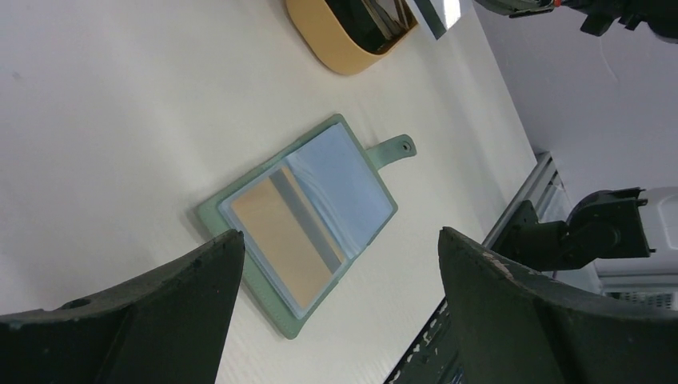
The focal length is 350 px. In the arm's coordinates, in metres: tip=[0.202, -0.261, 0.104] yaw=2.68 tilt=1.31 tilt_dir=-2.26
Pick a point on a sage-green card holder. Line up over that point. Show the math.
Sage-green card holder: at (309, 206)
Where the gripper would land: (244, 262)
Error right in the image: about 0.043 m
Error up in the image: about 0.044 m
Image right, in the arm's axes = (cos(yaw), sin(yaw)) = (cos(2.68), sin(2.68)) = (-0.895, 0.445)
Image up, in the arm's axes = (-sin(yaw), cos(yaw)) = (-0.445, -0.895)
Move = error right * image right + error up * image up = 0.043 * (-0.895, 0.445) + 0.044 * (-0.445, -0.895) = (-0.058, -0.020) m
Target = tip + move = (0.202, -0.261) + (-0.058, -0.020) = (0.144, -0.281) m
Length of the move = sqrt((-0.058)^2 + (-0.020)^2) = 0.061 m
Already lined up (within 0.02 m)? 0.061 >= 0.02, so no
